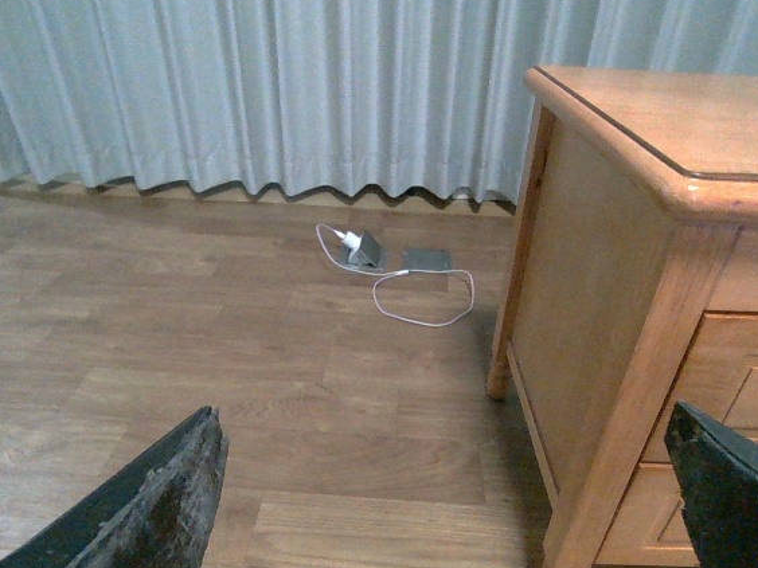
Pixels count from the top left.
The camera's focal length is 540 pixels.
[INFO] the drawer located at (x=755, y=382) fingertip range: 0.40 m
